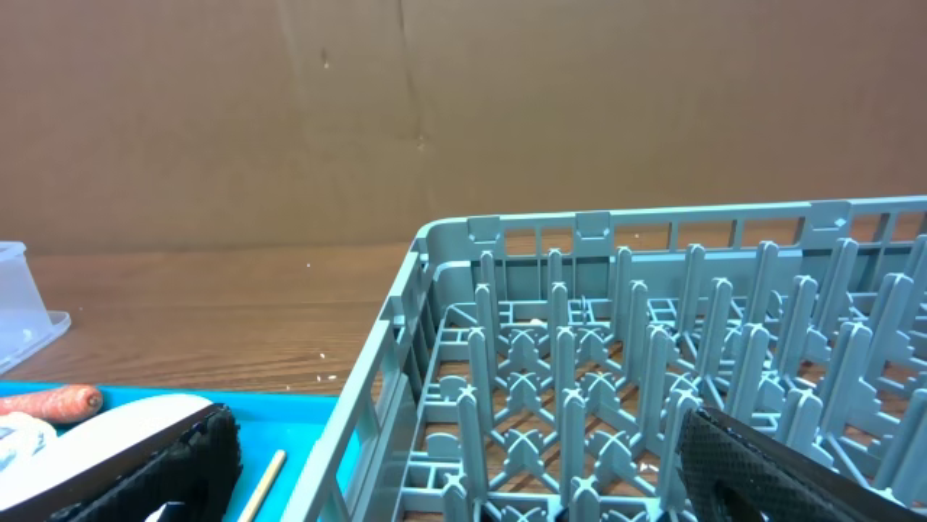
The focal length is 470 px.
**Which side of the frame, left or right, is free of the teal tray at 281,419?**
Right

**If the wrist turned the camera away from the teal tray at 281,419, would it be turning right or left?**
Right

